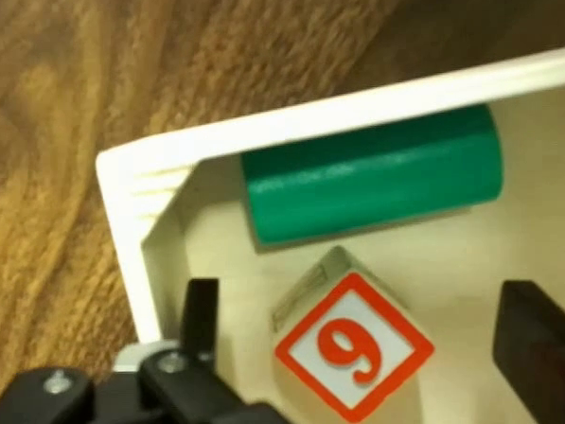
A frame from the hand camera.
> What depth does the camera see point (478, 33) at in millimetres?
about 194 mm
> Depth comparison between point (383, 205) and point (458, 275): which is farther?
point (458, 275)
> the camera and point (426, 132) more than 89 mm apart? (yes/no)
yes
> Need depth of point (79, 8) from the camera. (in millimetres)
about 187 mm
